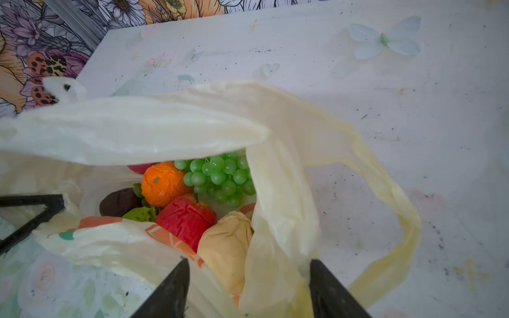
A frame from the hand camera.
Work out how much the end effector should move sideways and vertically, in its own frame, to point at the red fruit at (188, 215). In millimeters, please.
68 mm left and 51 mm down
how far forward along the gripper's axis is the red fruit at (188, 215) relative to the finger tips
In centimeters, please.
10.1 cm
